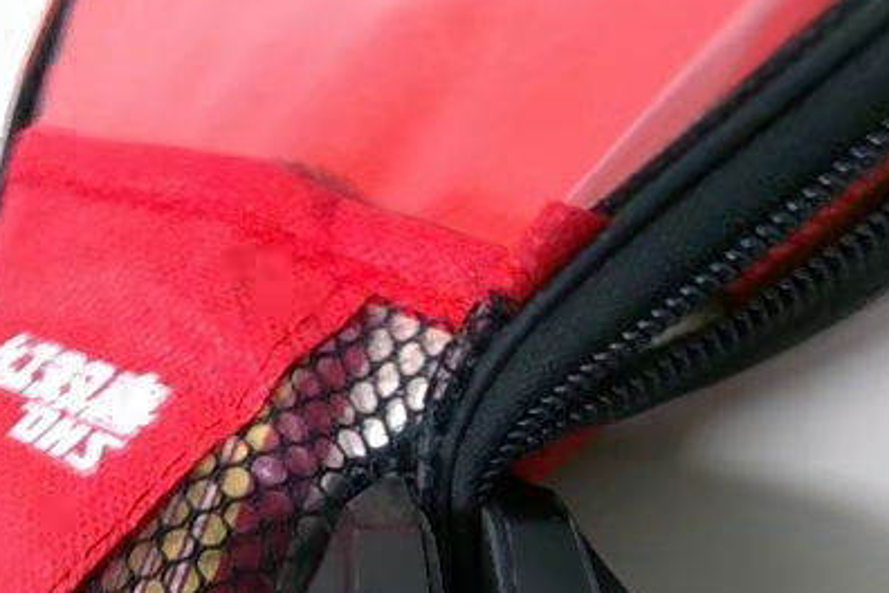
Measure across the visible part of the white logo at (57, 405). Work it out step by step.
Actual size: about 1.4 cm
Edges: (36, 449), (84, 353)
Size in the image = sqrt((84 - 36)^2 + (449 - 353)^2) = 107 px
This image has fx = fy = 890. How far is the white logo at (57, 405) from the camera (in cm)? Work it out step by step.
Distance = focal length * actual size / size in the image = 890 * 1.4 / 107 = 11.6 cm
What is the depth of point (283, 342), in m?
0.10
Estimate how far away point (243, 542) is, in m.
0.10
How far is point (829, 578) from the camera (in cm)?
8.5
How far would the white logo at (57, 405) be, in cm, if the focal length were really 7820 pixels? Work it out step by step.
Distance = focal length * actual size / size in the image = 7820 * 1.4 / 107 = 102.3 cm
